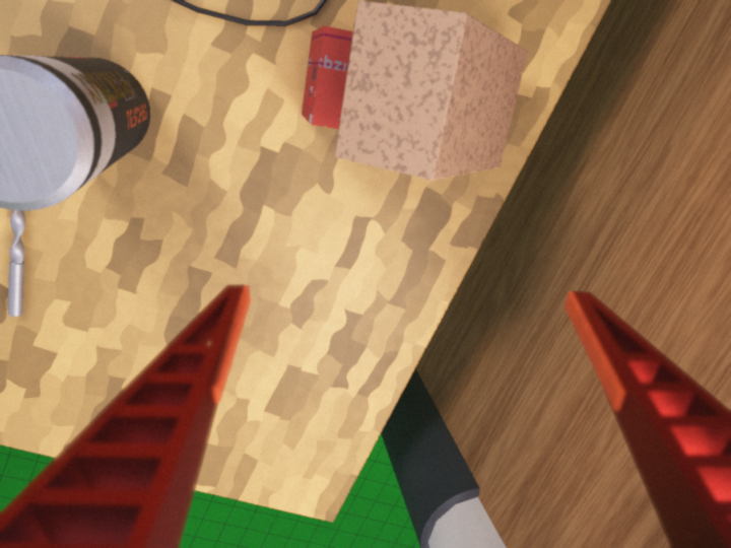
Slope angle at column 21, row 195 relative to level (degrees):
0
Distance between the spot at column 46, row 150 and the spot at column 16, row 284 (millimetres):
173
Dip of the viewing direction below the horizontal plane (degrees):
67
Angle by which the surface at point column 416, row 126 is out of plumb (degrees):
52
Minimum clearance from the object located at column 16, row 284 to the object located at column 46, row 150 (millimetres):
38
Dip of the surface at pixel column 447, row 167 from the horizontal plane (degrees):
52
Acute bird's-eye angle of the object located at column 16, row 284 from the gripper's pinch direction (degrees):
79
